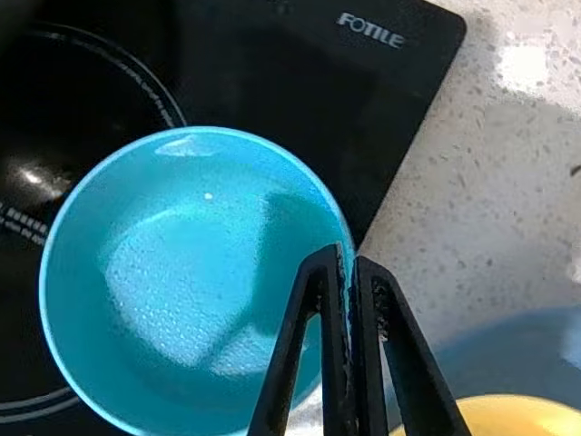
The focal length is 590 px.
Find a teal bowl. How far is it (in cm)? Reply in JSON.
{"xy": [194, 220], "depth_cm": 19.8}
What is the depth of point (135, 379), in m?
0.19
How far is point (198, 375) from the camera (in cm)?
19.4
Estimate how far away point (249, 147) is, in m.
0.17
